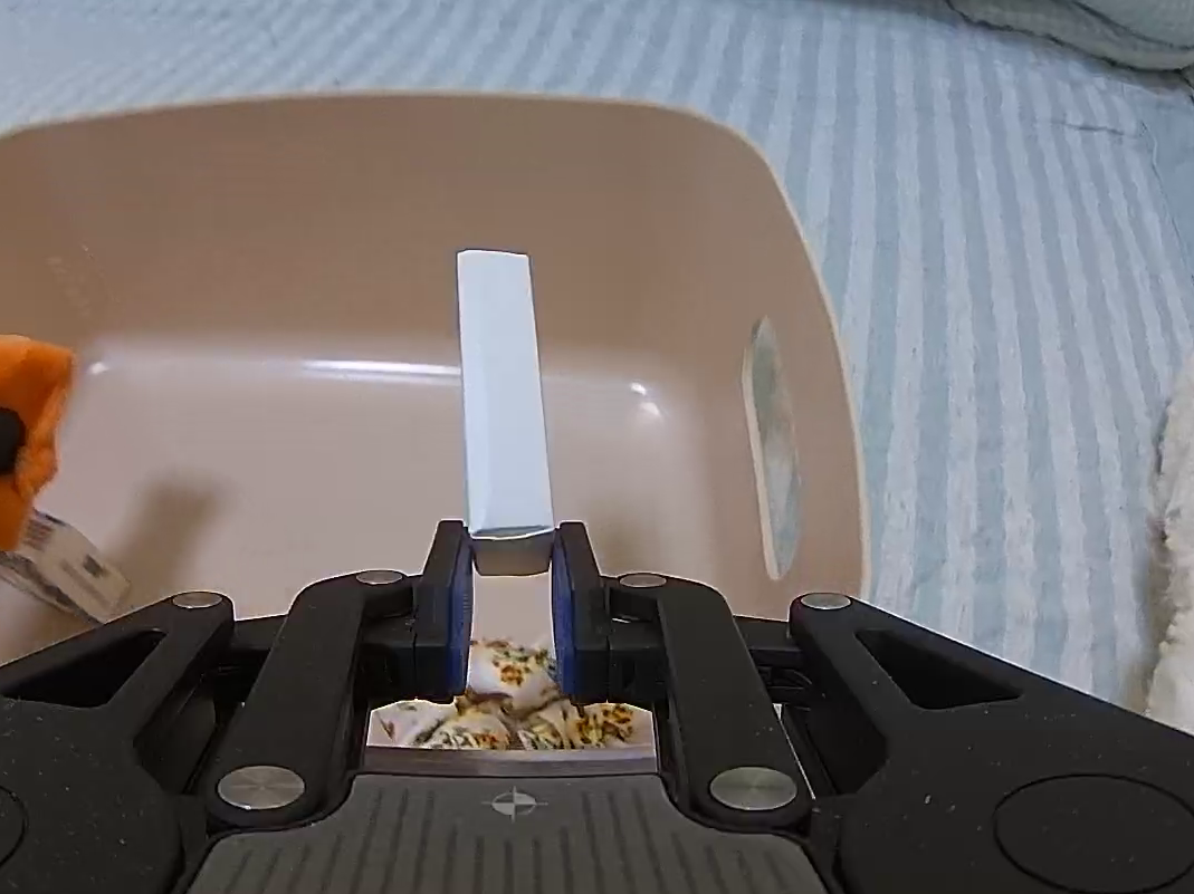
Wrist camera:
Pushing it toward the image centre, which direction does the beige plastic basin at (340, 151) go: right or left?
Right.

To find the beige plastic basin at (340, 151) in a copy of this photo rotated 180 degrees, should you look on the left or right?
Right.

